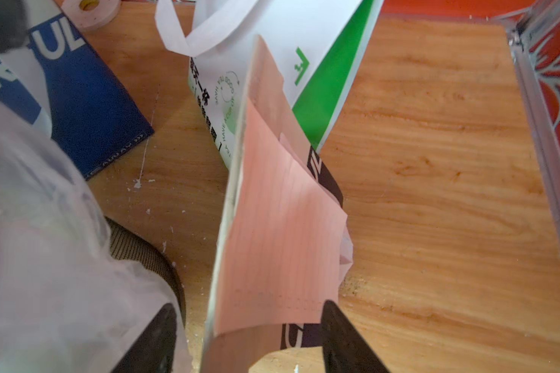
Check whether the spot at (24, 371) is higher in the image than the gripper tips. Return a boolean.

False

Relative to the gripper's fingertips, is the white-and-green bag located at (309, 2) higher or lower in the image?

Higher

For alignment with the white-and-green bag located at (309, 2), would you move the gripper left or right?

Right

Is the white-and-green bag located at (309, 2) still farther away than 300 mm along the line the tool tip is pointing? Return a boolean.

False

